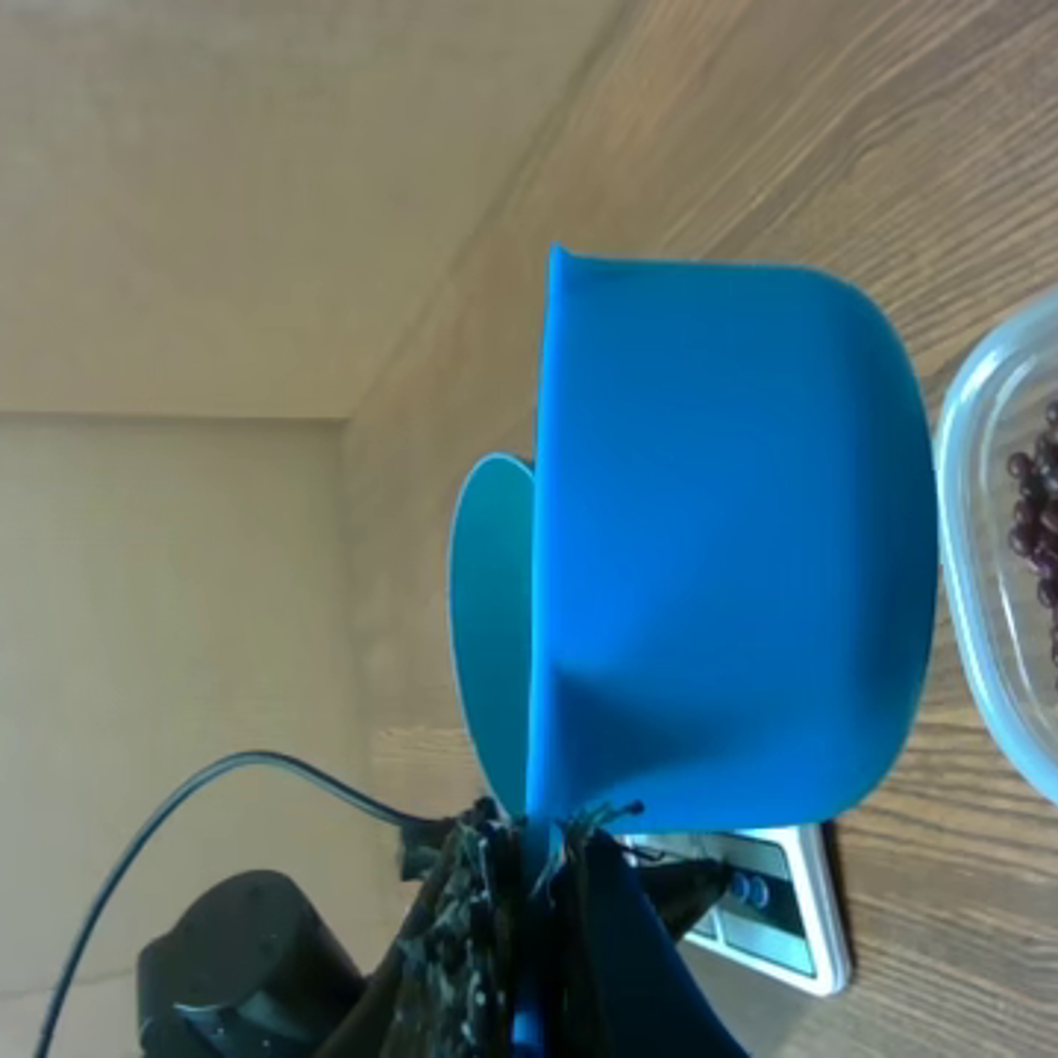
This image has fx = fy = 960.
Query: Okay, and how long is the small blue scoop at column 733, row 454?
[1] 3 cm
[2] 6 cm
Result: 2
